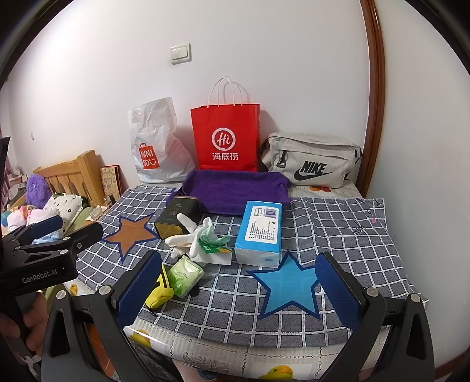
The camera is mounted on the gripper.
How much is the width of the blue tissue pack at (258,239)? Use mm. 87 mm
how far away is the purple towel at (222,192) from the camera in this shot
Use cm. 60.0 cm
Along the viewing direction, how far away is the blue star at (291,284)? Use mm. 314 mm
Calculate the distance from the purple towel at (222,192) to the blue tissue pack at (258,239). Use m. 0.283 m
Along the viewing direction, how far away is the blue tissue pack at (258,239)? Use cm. 35.3 cm
